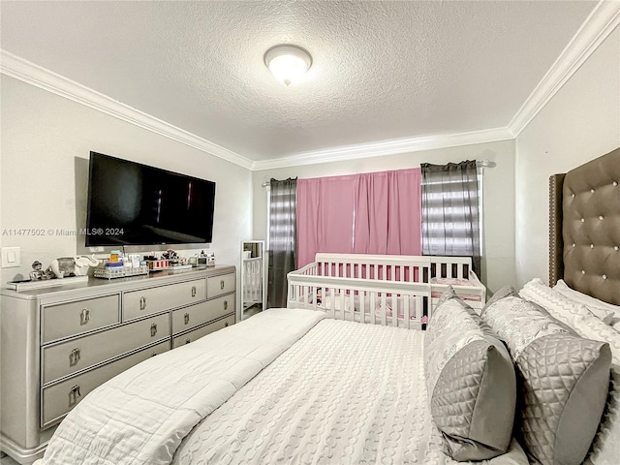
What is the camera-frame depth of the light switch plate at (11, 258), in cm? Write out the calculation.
Opposite edges: (10, 246), (10, 267)
Real span across the view ≈ 13.5 cm
Apparent span = 267 − 246 = 21 px
Focal length ≈ 270 px
Depth = focal length × real span / apparent span = 270 × 13.5 / 21 = 173.6 cm
